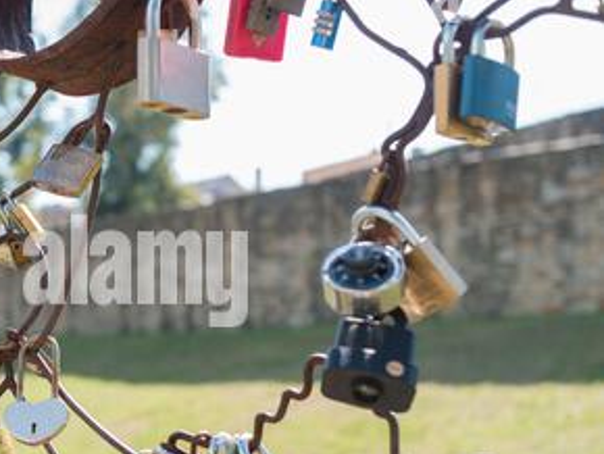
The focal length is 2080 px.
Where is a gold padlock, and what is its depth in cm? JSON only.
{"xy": [453, 94], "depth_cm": 113.2}
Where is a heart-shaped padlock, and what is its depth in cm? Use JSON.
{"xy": [38, 413], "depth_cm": 133.7}
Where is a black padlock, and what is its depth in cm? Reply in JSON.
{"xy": [371, 363], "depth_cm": 111.9}
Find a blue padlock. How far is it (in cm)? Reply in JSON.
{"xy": [490, 86], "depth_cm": 112.3}
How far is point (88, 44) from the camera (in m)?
1.298
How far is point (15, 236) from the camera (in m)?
1.413
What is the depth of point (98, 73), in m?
1.344
